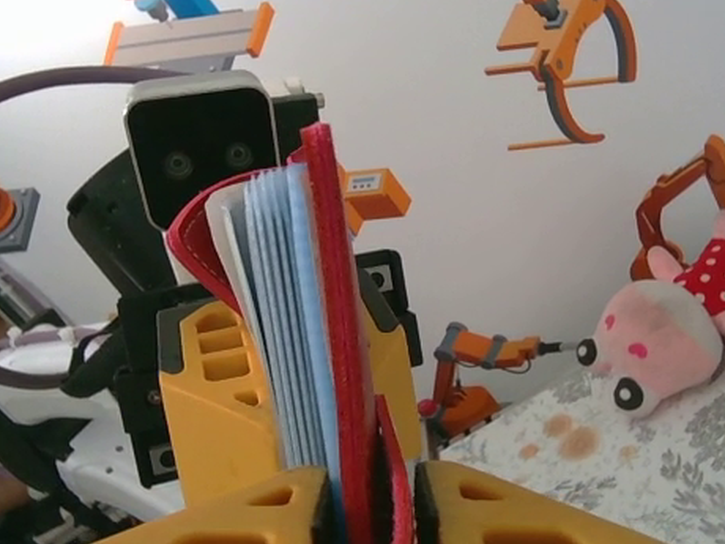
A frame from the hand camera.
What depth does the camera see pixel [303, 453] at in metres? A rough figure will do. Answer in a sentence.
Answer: The estimated depth of pixel [303, 453] from the camera is 0.09 metres.
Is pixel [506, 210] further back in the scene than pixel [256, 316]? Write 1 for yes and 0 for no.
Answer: 1
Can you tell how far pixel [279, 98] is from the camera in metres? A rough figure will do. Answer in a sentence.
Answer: Relative to the camera, pixel [279, 98] sits at a depth of 0.19 metres.
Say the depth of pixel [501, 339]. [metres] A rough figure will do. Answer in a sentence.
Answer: The z-distance from the camera to pixel [501, 339] is 0.74 metres.
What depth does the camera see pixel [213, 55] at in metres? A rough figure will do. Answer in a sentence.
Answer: Measured from the camera, pixel [213, 55] is 0.64 metres away.
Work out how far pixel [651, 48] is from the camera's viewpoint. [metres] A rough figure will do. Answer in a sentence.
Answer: The z-distance from the camera to pixel [651, 48] is 0.63 metres.
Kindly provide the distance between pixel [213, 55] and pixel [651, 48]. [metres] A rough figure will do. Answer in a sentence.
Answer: The segment joining pixel [213, 55] and pixel [651, 48] has a length of 0.45 metres.
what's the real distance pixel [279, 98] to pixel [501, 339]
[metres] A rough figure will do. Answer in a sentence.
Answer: The vector from pixel [279, 98] to pixel [501, 339] has a length of 0.60 metres.
